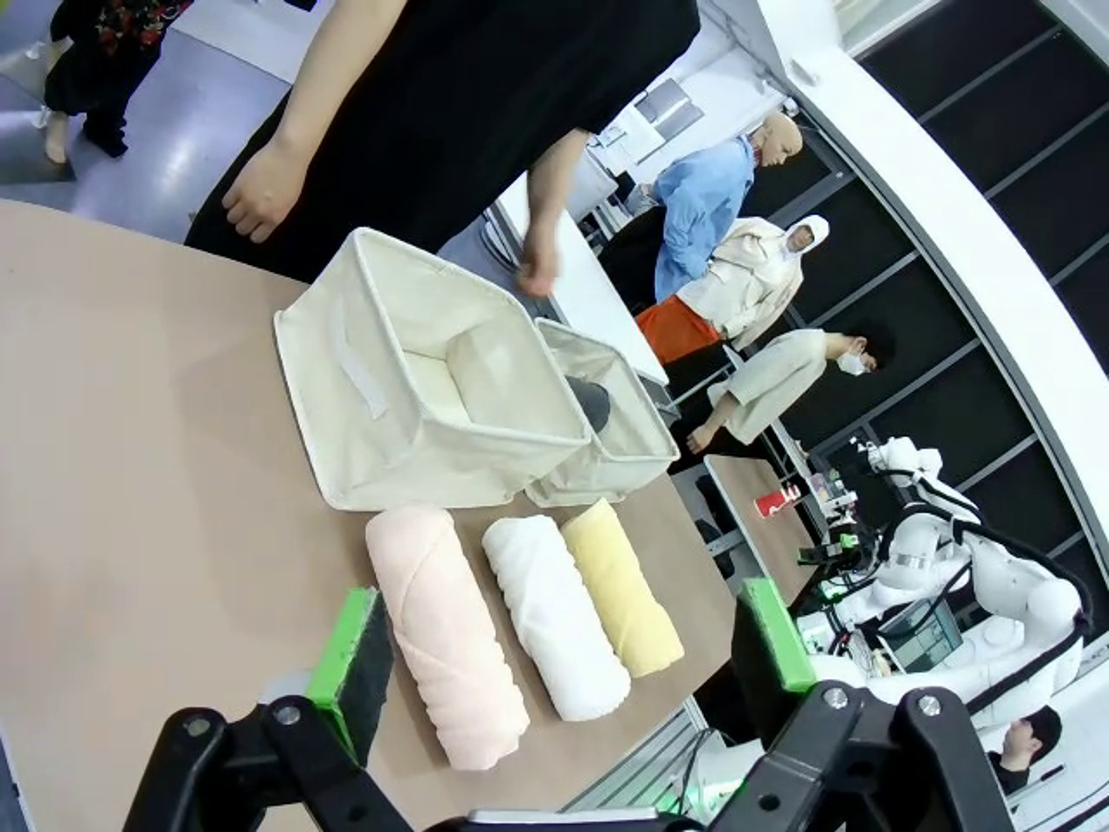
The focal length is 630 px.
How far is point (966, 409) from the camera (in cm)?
358.9
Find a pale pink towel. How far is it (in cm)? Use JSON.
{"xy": [437, 607], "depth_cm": 46.0}
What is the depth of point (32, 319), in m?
0.34
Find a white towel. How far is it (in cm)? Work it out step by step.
Position in the image: (560, 631)
Opposite edges: (507, 518), (602, 715)
Size in the image = √((602 − 507)² + (715 − 518)²) = 219 px
True size ≈ 21.3 cm
Distance from the camera = focal length × true size / size in the image = 630 × 21.3 / 219 = 61.3 cm
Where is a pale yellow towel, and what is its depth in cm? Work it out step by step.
Position in the image: (642, 631)
Opposite edges: (582, 515), (660, 670)
Size in the image = √((660 − 582)² + (670 − 515)²) = 174 px
True size ≈ 20.6 cm
Distance from the camera = focal length × true size / size in the image = 630 × 20.6 / 174 = 74.6 cm
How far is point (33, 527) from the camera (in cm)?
28.0
